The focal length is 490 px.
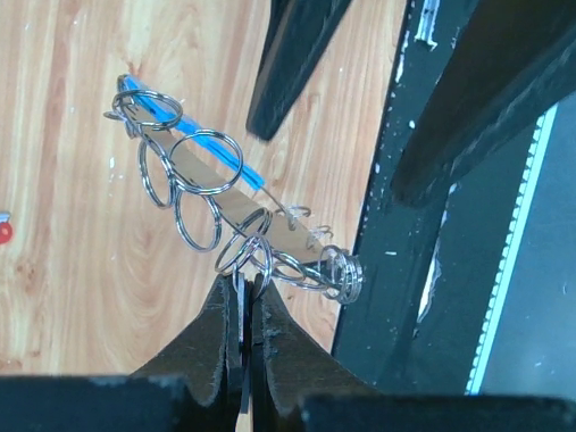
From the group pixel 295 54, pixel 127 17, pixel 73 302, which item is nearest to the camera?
pixel 295 54

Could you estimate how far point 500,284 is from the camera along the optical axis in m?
0.420

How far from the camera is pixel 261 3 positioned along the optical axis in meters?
0.389

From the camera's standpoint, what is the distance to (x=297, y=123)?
15.85 inches

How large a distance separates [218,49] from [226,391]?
364mm

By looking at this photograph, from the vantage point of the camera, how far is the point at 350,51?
39.7cm

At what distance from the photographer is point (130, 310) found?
1.367 feet

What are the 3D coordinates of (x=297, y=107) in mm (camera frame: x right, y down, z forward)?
(6, -88, 401)

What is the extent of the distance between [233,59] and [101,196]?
15.7cm

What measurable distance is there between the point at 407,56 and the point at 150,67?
0.205 m

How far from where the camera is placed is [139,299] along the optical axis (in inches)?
16.36

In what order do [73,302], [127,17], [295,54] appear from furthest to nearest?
[73,302], [127,17], [295,54]

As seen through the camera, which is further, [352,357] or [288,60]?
[352,357]

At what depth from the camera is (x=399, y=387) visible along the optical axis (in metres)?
0.429

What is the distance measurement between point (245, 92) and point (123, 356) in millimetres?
251

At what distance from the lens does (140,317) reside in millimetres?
417

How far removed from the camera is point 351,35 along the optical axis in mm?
396

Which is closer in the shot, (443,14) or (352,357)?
(443,14)

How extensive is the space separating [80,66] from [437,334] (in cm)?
37.2

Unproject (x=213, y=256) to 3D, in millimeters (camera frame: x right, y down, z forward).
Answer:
(-64, 34, 413)

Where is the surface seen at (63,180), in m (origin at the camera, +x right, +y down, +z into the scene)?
(-0.190, -0.030, 0.401)

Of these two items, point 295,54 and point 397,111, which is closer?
point 295,54
